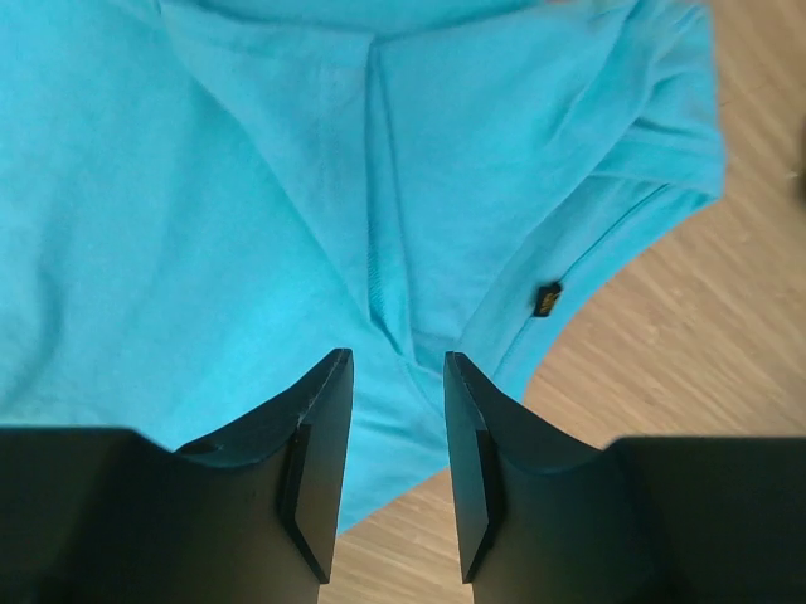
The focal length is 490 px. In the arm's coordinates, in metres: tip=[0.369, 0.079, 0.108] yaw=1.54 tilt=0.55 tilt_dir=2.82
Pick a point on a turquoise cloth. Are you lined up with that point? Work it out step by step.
Turquoise cloth: at (249, 188)
Spot straight below the gripper: (366, 277)
Offset right in the picture ≈ -0.049 m
Offset up in the picture ≈ 0.041 m
Picture right, in the arm's axes = (cos(yaw), sin(yaw)) = (cos(1.54), sin(1.54)) = (0.031, 1.000)
Picture up, in the arm's axes = (-sin(yaw), cos(yaw)) = (-1.000, 0.031)
Move = offset right * picture right + offset up * picture up = -0.049 * (0.031, 1.000) + 0.041 * (-1.000, 0.031) = (-0.043, -0.048) m
New position = tip + move = (0.369, 0.079) + (-0.043, -0.048) = (0.326, 0.031) m
Distance to move = sqrt((-0.043)^2 + (-0.048)^2) = 0.064 m
Lined up (within 0.02 m)? 0.064 >= 0.02, so no
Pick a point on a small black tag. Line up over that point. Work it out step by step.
Small black tag: at (549, 292)
Spot straight below the gripper: (366, 277)
Offset right in the picture ≈ 0.092 m
Offset up in the picture ≈ -0.011 m
Picture right, in the arm's axes = (cos(yaw), sin(yaw)) = (cos(1.54), sin(1.54)) = (0.031, 1.000)
Picture up, in the arm's axes = (-sin(yaw), cos(yaw)) = (-1.000, 0.031)
Move = offset right * picture right + offset up * picture up = 0.092 * (0.031, 1.000) + (-0.011) * (-1.000, 0.031) = (0.014, 0.092) m
New position = tip + move = (0.369, 0.079) + (0.014, 0.092) = (0.383, 0.171) m
Distance to move = sqrt(0.014^2 + 0.092^2) = 0.093 m
Lined up already (within 0.02 m)? 0.093 >= 0.02, so no
